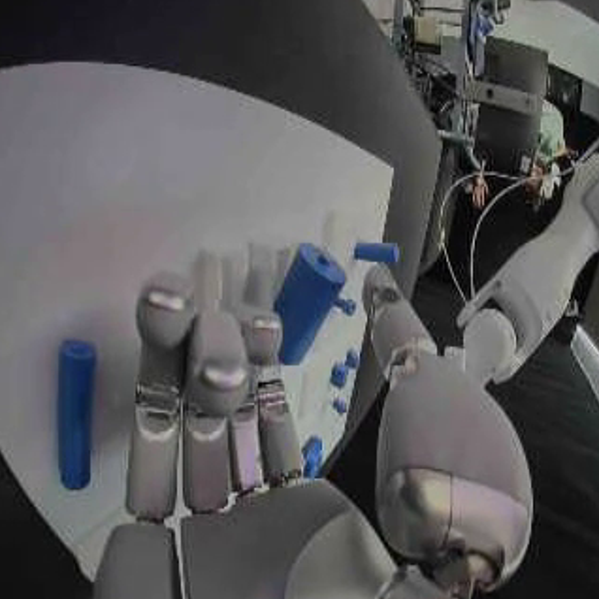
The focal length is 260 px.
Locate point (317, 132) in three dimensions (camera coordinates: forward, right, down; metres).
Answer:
(0.174, 0.012, -0.099)

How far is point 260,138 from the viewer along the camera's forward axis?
136 millimetres

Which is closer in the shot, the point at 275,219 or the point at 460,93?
the point at 275,219

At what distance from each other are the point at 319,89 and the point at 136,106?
0.13 m

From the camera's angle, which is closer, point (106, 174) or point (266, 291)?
point (106, 174)

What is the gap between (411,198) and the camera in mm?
430

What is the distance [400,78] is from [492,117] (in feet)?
3.36

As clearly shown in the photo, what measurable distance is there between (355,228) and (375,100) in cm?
11.5

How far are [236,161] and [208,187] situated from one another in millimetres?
21

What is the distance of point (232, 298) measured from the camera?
149 millimetres

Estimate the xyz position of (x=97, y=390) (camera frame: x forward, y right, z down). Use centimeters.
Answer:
(9.2, -9.3, 3.1)

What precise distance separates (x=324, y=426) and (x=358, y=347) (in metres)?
0.11

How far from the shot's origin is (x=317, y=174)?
0.19 metres

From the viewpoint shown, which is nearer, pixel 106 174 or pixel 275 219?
pixel 106 174

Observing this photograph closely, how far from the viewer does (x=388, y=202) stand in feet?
1.08

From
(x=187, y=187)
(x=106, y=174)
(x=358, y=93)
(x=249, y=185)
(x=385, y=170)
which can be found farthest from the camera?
(x=385, y=170)

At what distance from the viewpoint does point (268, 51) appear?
123 millimetres

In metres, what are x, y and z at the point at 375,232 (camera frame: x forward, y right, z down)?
(0.310, 0.096, -0.069)

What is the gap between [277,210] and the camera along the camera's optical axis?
0.530ft

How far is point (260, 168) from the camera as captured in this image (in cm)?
14.2

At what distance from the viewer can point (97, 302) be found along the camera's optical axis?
3.40 inches

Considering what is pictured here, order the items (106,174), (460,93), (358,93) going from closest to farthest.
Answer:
(106,174) → (358,93) → (460,93)

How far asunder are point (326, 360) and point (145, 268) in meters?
0.21
